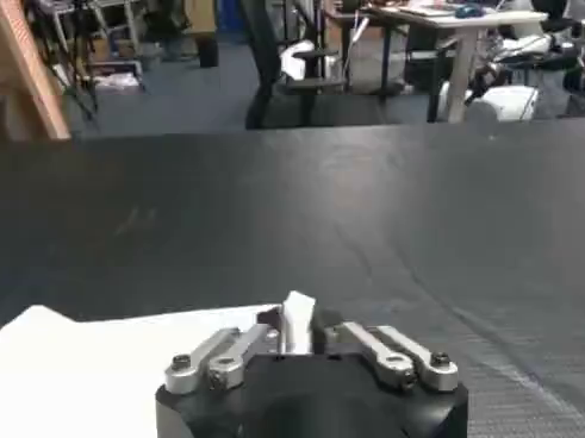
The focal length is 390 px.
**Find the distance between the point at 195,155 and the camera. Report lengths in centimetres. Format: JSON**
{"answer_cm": 44.0}

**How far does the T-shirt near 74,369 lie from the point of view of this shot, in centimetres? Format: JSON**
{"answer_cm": 19.9}

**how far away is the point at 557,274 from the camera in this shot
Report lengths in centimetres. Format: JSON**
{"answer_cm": 25.2}

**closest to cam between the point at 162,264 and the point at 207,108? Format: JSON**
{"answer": "point at 162,264"}

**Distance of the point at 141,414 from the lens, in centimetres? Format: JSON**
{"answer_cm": 17.3}

